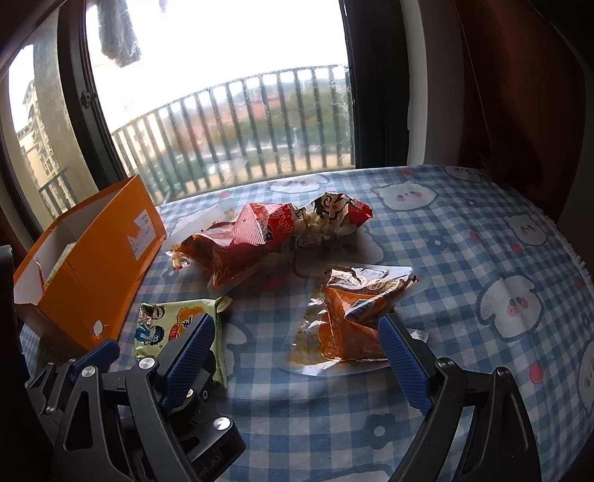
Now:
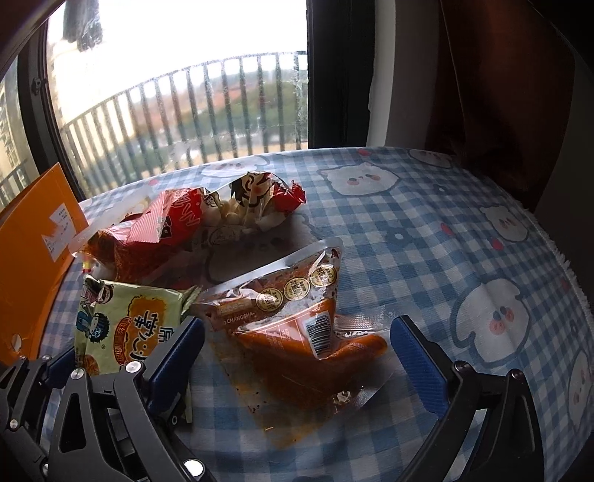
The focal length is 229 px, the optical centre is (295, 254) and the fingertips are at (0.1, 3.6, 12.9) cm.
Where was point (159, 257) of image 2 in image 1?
[253, 257]
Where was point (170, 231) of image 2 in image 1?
[272, 236]
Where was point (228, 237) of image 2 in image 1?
[312, 242]
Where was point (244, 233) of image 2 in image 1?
[324, 239]
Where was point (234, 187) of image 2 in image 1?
[316, 204]
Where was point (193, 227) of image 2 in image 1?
[287, 233]
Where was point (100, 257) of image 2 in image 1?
[194, 256]
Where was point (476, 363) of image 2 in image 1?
[494, 338]
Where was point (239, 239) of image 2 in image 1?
[320, 244]
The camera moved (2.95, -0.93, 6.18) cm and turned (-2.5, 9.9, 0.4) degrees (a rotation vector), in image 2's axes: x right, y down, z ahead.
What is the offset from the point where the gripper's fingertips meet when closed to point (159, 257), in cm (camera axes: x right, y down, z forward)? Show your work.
In image 1: (253, 257)
Lens distortion: too large to triangulate
Depth by eye ≈ 16.5 cm
Right of the camera ≈ -11.3 cm
Down from the camera ≈ 0.2 cm
From the fingertips = (right, down, depth) − fingertips = (-11.3, 0.2, 16.5) − (0.1, 3.6, 12.9) = (-11.4, -3.4, 3.6) cm
Would the fingertips close on that exact spot? no
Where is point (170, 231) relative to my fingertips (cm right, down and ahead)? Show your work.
In image 1: (272, 236)
Lens distortion: too large to triangulate
Depth by eye ≈ 14.6 cm
Right of the camera ≈ -8.9 cm
Down from the camera ≈ -1.6 cm
From the fingertips = (right, down, depth) − fingertips = (-8.9, -1.6, 14.6) − (0.1, 3.6, 12.9) = (-9.0, -5.2, 1.7) cm
Would the fingertips close on that exact spot? no
